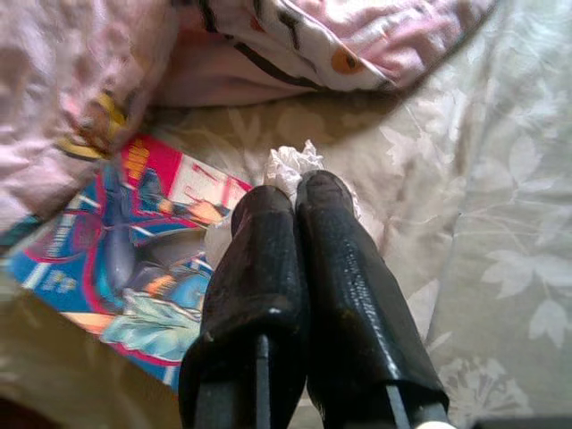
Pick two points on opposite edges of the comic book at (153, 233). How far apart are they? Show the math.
Physical size ≈ 14.6 cm
Endpoints: (89, 330), (201, 162)
Size in pixels = √((201 − 89)² + (330 − 162)²) = 202 px
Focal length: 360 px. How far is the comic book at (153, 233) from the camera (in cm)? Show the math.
Distance = focal length × physical size ÷ size in pixels = 360 × 14.6 ÷ 202 = 26.0 cm
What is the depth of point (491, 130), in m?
0.315
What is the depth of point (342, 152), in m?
0.310
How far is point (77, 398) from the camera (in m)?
0.250
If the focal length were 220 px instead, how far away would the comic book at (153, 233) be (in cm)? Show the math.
Distance = focal length × physical size ÷ size in pixels = 220 × 14.6 ÷ 202 = 15.9 cm
